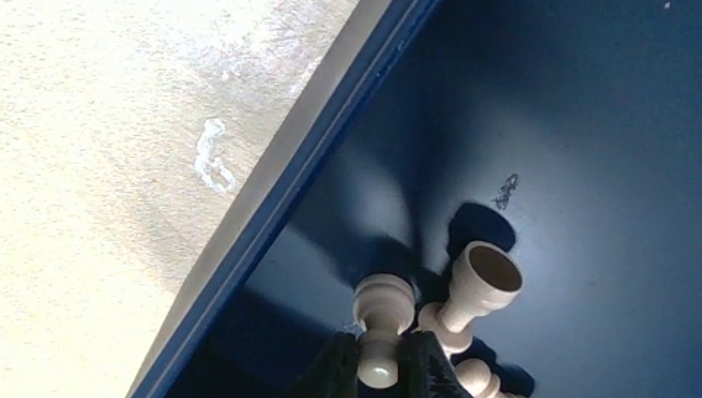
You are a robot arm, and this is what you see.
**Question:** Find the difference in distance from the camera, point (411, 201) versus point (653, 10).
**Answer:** ~29mm.

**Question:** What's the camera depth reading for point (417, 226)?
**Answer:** ~150mm.

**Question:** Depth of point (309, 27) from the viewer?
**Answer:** ~129mm.

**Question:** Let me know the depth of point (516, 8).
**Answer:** ~120mm.

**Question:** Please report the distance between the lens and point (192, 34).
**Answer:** ~134mm.

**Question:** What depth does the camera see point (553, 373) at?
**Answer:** ~171mm.

